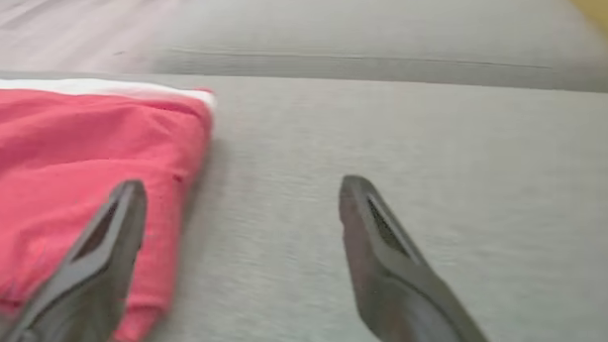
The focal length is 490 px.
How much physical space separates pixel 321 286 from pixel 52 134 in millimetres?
147

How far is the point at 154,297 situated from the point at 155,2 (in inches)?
73.49

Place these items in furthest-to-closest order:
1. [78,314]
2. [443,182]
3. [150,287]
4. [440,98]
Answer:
[440,98] → [443,182] → [150,287] → [78,314]

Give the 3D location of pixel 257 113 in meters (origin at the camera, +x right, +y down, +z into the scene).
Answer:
(-0.032, -0.040, 0.339)

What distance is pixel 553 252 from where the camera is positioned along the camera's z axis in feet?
0.785

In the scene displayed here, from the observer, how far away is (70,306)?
0.070 m

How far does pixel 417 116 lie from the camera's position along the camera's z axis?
34.4 centimetres

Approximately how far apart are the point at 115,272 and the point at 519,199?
0.236 metres

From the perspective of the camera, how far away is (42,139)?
0.225 meters

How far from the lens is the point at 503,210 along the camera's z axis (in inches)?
10.27

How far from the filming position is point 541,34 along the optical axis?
0.576 m

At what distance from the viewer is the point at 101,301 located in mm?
77

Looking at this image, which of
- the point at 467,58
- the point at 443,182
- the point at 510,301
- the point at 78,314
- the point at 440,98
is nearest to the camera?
the point at 78,314

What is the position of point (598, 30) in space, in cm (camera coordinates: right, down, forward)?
(37.5, -18.1, 66.7)

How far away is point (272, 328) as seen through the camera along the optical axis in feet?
0.640

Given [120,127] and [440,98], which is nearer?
[120,127]

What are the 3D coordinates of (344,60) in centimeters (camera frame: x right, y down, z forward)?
(4.4, -12.2, 55.0)

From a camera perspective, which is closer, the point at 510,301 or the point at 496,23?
the point at 510,301

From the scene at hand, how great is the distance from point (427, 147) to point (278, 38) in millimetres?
314

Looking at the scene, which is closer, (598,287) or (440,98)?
(598,287)

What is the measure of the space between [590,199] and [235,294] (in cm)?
19.2

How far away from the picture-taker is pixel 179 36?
0.589 metres

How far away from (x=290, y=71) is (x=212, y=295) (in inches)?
15.31
